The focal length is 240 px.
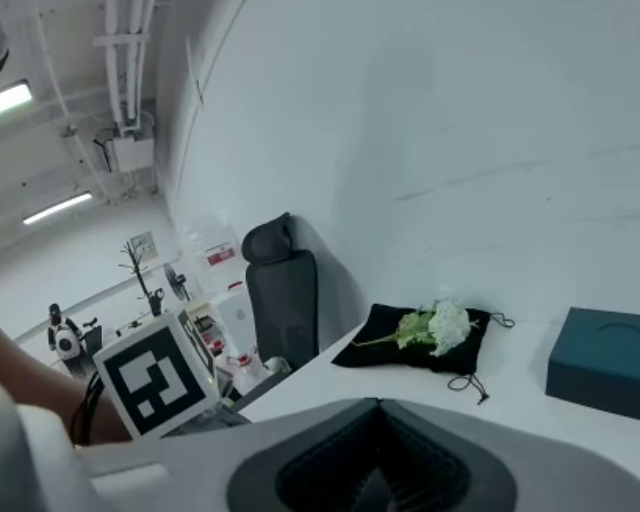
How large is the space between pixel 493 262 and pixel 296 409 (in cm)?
49.2

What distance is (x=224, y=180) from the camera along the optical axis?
1.451 m

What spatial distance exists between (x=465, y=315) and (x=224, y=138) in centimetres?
142.9

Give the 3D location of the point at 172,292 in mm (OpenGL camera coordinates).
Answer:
(-2648, -576, -4092)

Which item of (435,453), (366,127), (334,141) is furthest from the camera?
(334,141)

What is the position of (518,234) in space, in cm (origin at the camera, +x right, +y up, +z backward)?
(36.2, 5.2, -34.1)

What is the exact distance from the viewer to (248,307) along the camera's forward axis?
1555 mm

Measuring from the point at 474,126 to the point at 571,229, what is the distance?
0.851 feet

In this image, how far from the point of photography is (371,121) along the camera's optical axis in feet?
1.756

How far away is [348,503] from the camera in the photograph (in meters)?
0.068

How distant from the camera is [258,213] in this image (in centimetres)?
118.8

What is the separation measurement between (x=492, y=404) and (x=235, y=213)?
150.3 centimetres

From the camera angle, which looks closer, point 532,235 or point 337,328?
point 532,235

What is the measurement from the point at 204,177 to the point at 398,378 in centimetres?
192.8

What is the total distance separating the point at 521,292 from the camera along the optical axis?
1.171ft

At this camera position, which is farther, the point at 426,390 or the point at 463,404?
the point at 426,390

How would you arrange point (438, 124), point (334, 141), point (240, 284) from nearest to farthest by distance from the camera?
1. point (438, 124)
2. point (334, 141)
3. point (240, 284)

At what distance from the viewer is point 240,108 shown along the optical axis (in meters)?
1.047

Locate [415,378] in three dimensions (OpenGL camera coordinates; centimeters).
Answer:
(16.3, -21.9, -36.4)

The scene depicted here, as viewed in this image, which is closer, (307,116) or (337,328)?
(307,116)

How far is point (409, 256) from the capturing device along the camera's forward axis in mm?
564

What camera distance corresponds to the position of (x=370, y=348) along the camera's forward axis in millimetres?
505

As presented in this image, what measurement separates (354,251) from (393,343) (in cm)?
32.8
